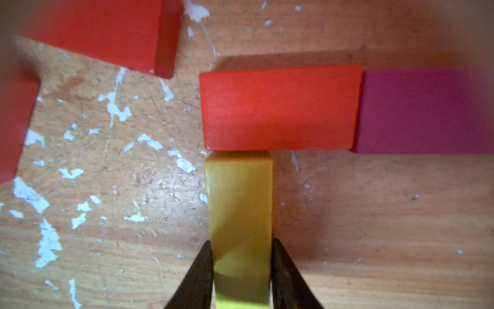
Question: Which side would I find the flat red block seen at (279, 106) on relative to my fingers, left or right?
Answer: right

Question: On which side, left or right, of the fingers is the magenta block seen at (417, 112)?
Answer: right

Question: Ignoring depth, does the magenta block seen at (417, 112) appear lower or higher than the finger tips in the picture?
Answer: higher

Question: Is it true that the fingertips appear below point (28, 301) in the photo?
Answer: no

